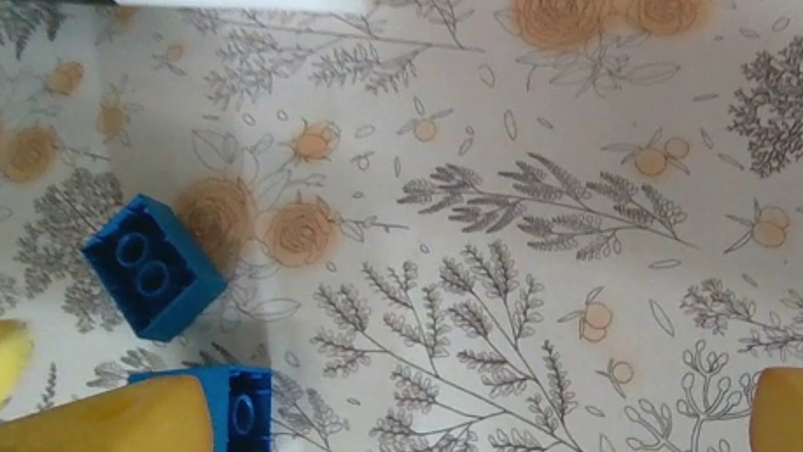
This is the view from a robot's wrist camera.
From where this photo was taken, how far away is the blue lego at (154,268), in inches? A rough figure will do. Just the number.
10

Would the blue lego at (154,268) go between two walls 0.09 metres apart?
yes

